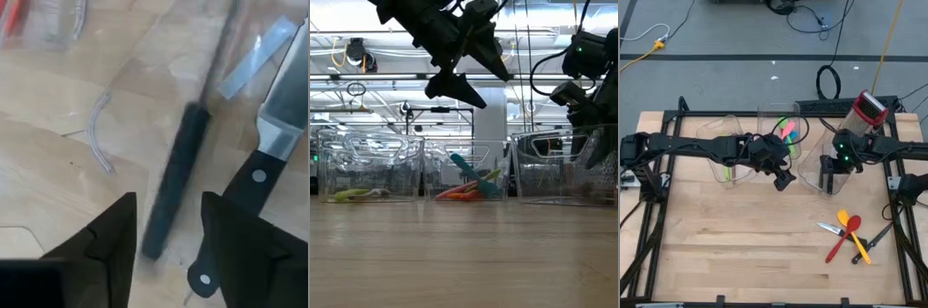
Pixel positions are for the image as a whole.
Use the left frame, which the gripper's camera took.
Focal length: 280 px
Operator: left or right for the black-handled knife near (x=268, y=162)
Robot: From what I can see, right.
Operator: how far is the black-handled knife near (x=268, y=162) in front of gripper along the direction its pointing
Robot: Roughly 22 mm.
